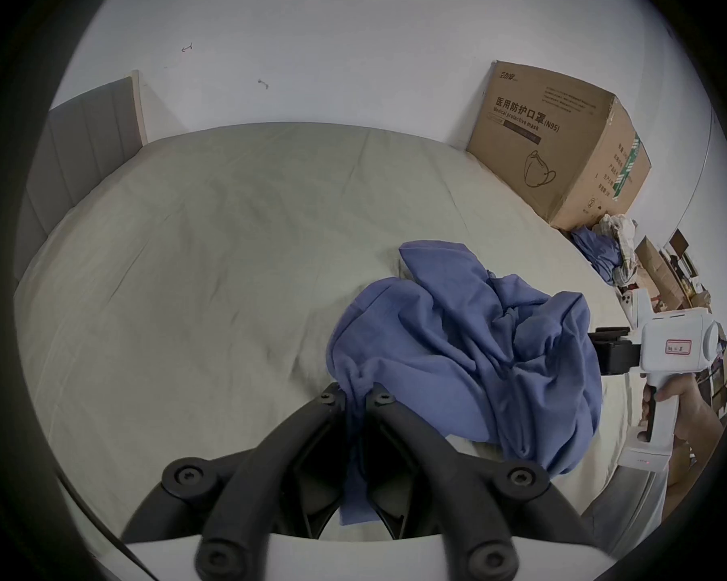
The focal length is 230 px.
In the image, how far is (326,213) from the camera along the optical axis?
322mm

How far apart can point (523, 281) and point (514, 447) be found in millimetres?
187

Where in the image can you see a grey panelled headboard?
(78, 143)

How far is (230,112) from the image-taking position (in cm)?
62.6

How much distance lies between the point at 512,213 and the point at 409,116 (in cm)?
64.1

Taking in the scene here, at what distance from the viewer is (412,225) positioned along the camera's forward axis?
1.117 ft

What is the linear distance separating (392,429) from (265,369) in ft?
0.454

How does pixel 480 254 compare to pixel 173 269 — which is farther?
pixel 480 254

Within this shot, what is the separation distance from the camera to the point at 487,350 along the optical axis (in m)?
0.186

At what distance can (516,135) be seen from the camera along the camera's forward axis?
23.51 inches

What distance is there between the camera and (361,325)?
7.30 inches

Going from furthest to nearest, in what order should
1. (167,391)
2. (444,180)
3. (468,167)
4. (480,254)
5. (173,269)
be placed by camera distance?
(468,167) → (444,180) → (480,254) → (173,269) → (167,391)

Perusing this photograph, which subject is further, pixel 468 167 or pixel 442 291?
pixel 468 167

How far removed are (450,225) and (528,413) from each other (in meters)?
0.316

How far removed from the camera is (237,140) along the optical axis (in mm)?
514

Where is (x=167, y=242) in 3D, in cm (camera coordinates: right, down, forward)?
(-26.9, -6.4, 23.4)

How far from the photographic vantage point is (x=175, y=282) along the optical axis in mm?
202

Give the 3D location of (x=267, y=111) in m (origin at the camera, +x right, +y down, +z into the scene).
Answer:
(-0.376, -0.711, 0.667)
